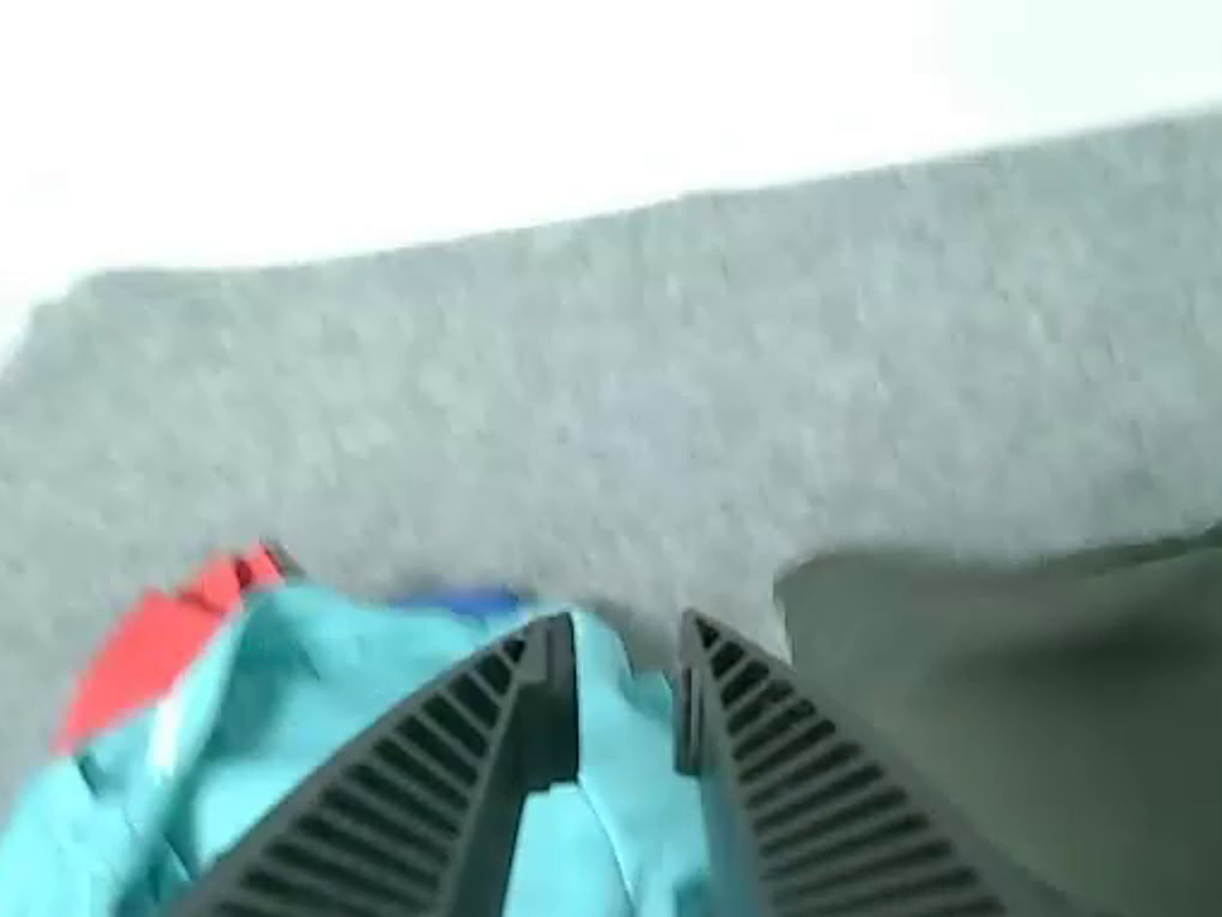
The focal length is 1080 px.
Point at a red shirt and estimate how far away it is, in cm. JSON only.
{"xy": [152, 646], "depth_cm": 42.6}
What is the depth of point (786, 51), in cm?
45.5
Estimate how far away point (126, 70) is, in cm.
49.2
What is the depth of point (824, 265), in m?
0.471
